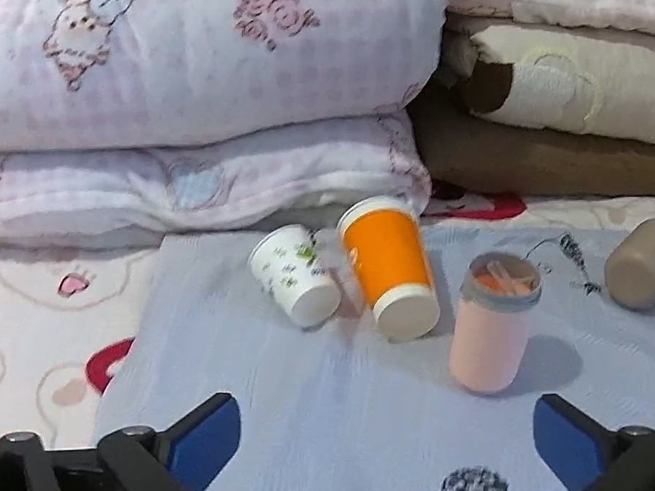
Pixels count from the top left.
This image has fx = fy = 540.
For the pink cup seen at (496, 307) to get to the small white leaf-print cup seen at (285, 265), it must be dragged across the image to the left.
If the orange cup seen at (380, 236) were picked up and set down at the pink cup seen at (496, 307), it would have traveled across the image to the right.
